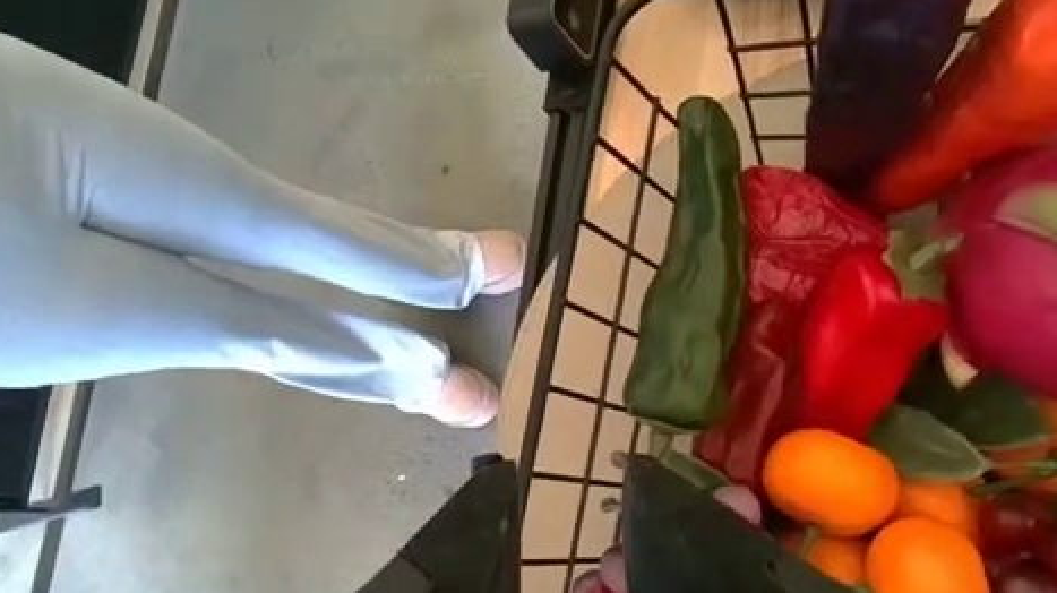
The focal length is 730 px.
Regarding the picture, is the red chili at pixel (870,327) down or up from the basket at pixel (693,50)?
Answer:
down
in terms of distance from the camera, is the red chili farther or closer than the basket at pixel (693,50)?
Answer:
closer
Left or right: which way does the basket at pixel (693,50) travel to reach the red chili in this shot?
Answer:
right
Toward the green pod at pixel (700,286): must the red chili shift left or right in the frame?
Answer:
left
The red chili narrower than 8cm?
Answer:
yes
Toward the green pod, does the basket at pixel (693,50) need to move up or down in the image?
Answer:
down
